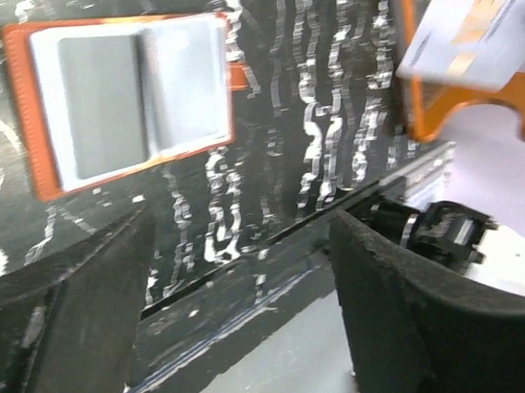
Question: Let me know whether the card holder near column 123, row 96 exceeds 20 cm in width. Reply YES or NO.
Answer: NO

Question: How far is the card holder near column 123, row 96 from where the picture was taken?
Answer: 26.1 cm

